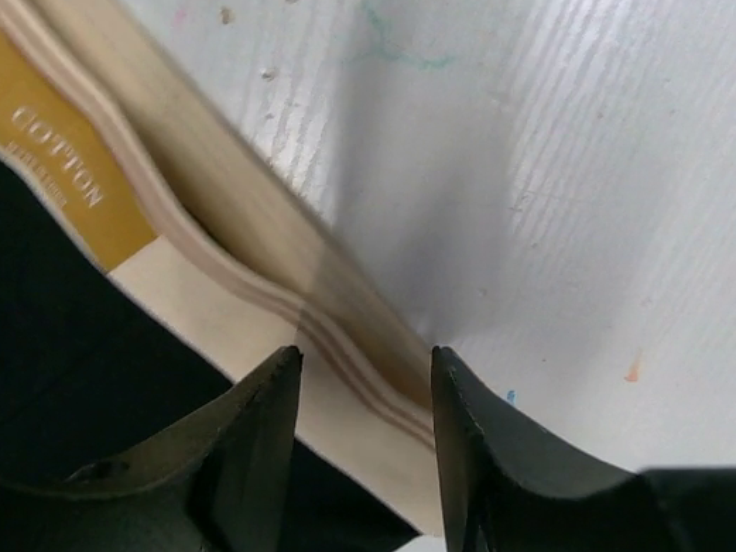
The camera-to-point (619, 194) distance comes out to 132 mm.
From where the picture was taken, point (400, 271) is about 148 mm away.
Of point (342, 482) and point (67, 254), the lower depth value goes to point (67, 254).
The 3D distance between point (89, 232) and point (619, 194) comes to 131 mm.
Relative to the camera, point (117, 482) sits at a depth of 64 mm.
